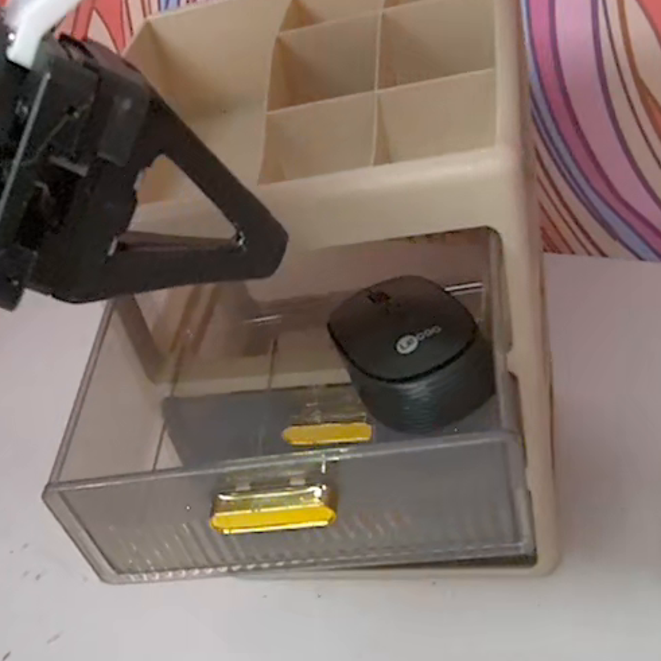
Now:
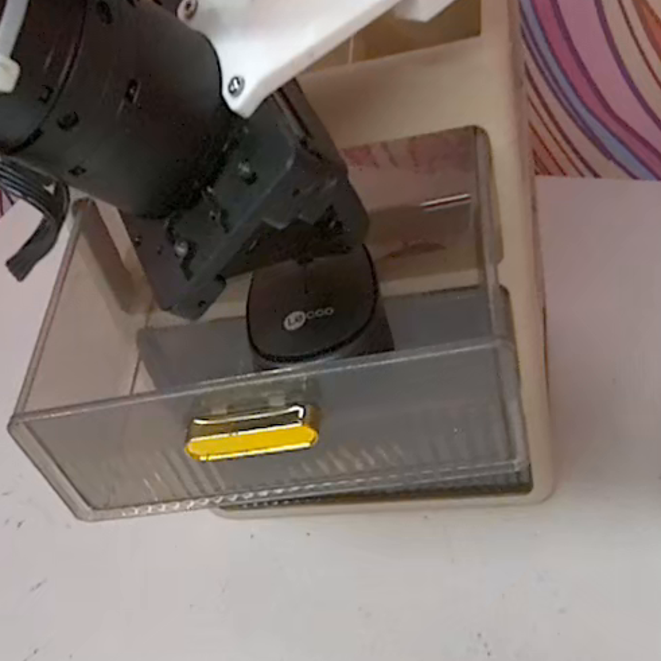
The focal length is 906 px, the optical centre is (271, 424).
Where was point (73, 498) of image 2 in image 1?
[99, 562]
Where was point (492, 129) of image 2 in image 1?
[504, 230]
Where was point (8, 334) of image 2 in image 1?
[36, 397]
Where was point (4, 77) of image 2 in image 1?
moved
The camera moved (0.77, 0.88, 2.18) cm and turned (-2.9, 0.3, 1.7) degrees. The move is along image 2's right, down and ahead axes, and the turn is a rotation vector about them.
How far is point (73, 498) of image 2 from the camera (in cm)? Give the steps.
Same point in image 1: (99, 562)
Lens distortion: small, but non-square pixels can throw off triangulation
Depth ≈ 37.3 cm
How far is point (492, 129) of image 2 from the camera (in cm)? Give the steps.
Same point in image 1: (504, 230)
Lens distortion: small, but non-square pixels can throw off triangulation
Depth ≈ 36.4 cm
